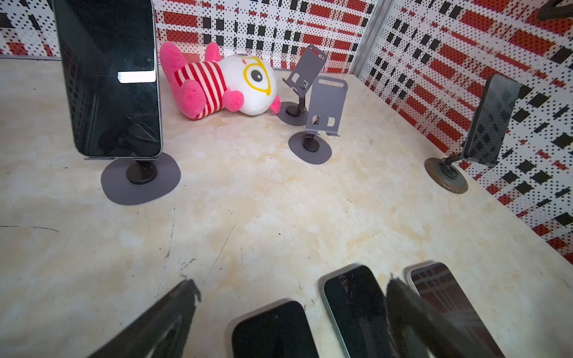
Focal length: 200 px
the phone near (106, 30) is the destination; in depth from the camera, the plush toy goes closer
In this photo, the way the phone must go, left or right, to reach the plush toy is right.
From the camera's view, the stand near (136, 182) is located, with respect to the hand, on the left.
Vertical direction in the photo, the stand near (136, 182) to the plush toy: up.
